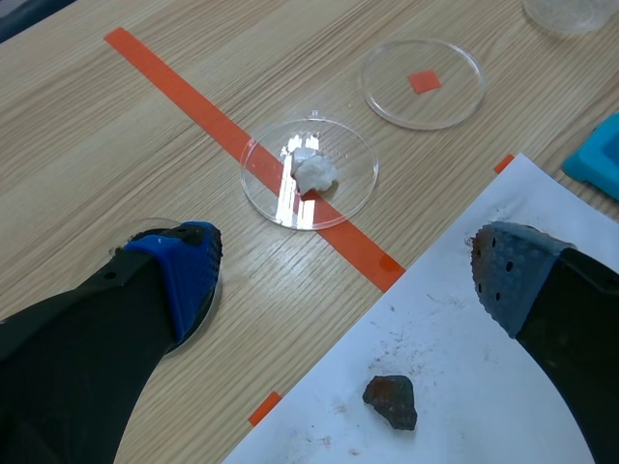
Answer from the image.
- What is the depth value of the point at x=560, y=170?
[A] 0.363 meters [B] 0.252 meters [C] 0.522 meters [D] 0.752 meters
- B
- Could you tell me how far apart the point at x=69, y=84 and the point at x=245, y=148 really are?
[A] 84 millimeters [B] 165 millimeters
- B
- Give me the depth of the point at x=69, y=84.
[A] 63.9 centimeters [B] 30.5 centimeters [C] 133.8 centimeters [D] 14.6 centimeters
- B
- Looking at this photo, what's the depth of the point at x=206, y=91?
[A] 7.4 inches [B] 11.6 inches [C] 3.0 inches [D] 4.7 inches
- B
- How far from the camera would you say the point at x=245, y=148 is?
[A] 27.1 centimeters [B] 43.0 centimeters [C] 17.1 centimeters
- A
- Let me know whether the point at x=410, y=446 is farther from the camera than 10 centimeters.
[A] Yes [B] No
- A
